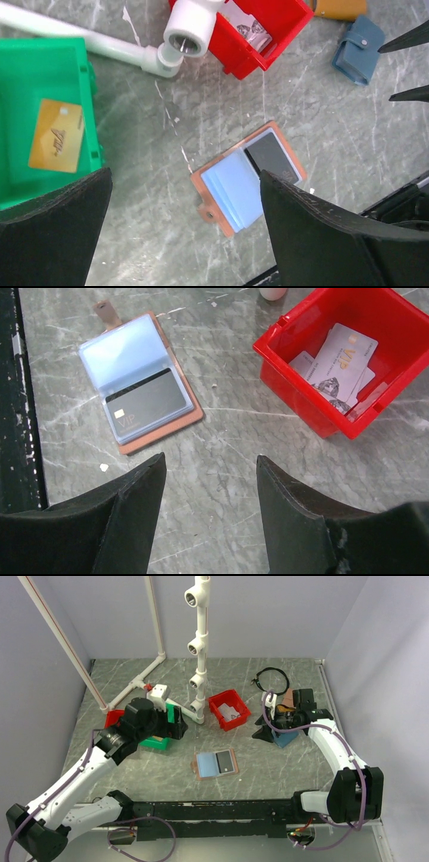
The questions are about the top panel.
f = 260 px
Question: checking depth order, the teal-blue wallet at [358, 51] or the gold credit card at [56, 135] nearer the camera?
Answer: the gold credit card

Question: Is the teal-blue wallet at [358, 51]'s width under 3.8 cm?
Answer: nope

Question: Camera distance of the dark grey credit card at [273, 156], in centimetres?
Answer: approx. 38.3 cm

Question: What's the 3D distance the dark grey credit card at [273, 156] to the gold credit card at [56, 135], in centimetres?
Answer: approx. 29.6 cm

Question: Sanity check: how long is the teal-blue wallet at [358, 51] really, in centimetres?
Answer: approx. 10.6 cm

